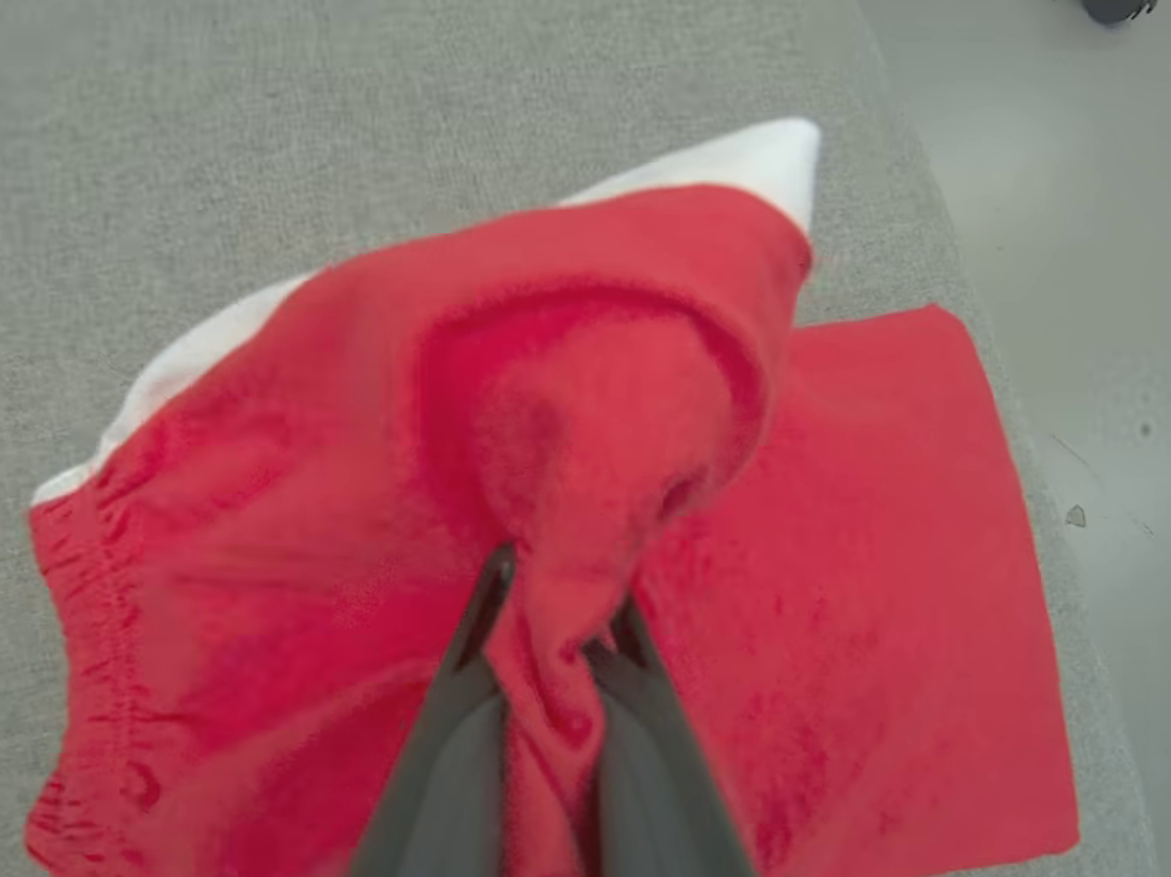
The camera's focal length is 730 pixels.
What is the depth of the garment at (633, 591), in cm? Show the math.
Actual size: about 26.6 cm
Edges: (49, 783), (1012, 468)
Size in pixels = sqrt((1012 - 49)^2 + (783 - 468)^2) = 1013 px
Distance = focal length * actual size / size in pixels = 730 * 26.6 / 1013 = 19.2 cm
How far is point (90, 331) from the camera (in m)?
0.198
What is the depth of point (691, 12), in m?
0.235
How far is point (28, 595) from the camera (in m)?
0.187
